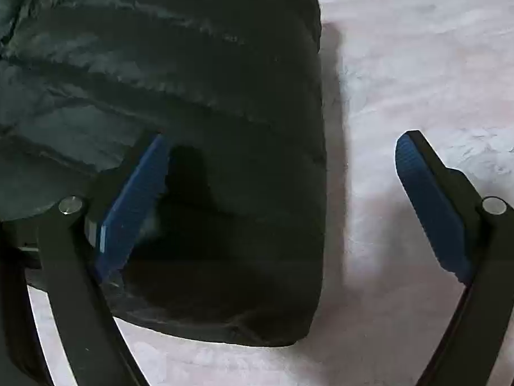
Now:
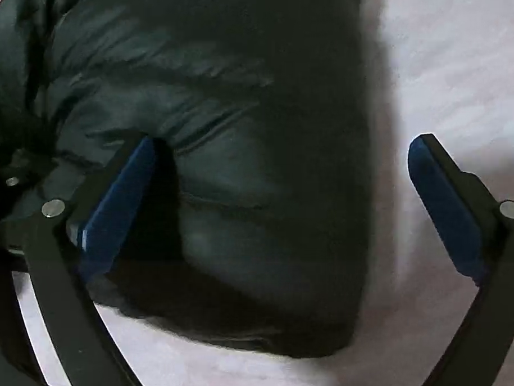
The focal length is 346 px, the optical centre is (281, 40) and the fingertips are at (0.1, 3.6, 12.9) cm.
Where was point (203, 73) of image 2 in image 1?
[171, 95]
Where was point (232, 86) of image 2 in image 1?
[201, 109]
